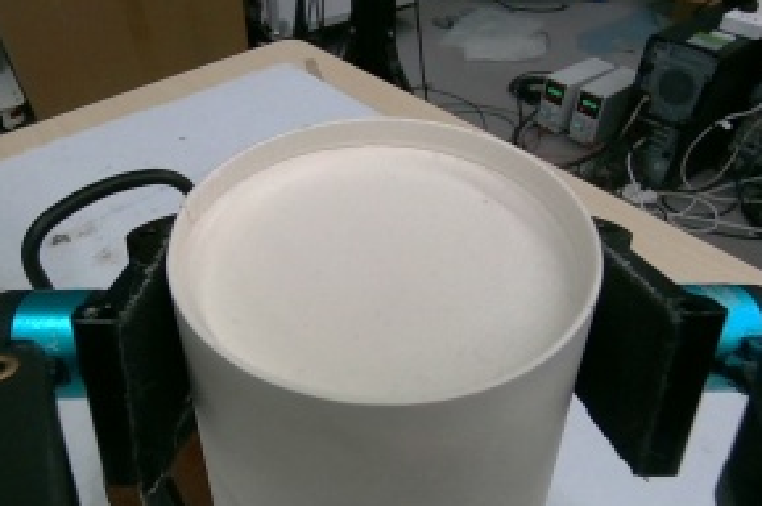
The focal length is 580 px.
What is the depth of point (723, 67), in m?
1.254
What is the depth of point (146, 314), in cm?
7.9
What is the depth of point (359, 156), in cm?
10.1
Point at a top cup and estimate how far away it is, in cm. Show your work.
Position in the image: (381, 351)
Edges: (188, 359), (578, 359)
Size in pixels = 578 - 188 = 390 px
Real size ≈ 5.1 cm
Depth = focal length · real size / size in pixels = 580 · 5.1 / 390 = 7.6 cm
